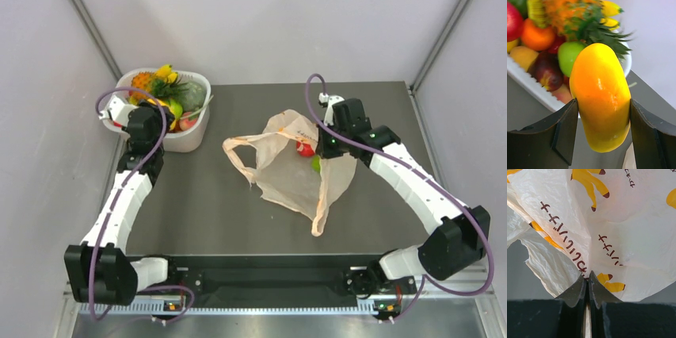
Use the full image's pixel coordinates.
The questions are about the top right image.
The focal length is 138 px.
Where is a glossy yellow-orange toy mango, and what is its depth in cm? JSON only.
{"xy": [599, 81], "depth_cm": 13.0}
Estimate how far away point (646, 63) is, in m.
0.55
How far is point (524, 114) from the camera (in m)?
0.33
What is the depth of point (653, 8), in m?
0.40
